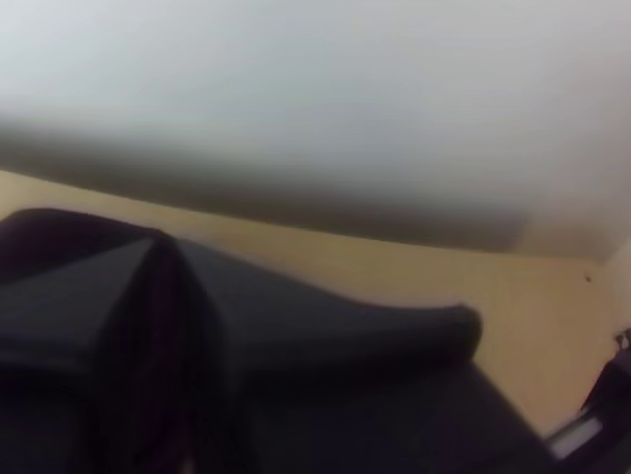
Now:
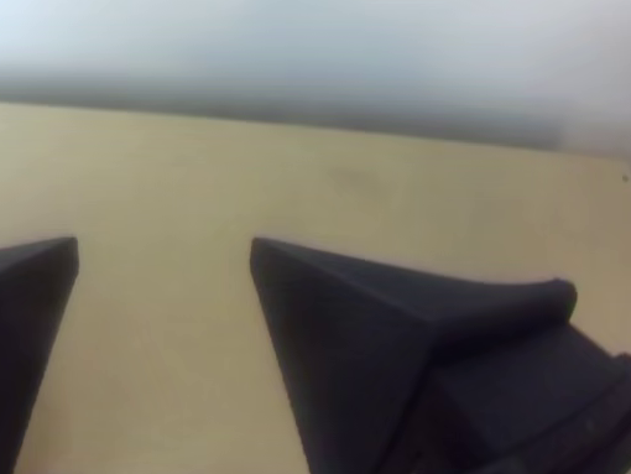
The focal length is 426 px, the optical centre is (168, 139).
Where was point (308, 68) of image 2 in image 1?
[268, 143]
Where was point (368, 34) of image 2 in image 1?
[333, 113]
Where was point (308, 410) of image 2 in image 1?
on the gripper
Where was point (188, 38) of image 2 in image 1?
[146, 105]
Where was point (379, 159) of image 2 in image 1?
[325, 256]
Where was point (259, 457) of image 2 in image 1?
out of view
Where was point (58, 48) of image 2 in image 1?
[17, 100]
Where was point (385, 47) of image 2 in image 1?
[351, 128]
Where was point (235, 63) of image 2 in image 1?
[193, 133]
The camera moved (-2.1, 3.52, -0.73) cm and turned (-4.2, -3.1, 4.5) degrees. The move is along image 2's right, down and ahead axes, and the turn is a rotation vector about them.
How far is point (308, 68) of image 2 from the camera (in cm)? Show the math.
In image 1: (268, 143)
Lens distortion: too large to triangulate
Depth ≈ 38.6 cm
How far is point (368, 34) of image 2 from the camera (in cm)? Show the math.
In image 1: (333, 113)
Lens distortion: too large to triangulate
Depth ≈ 34.2 cm
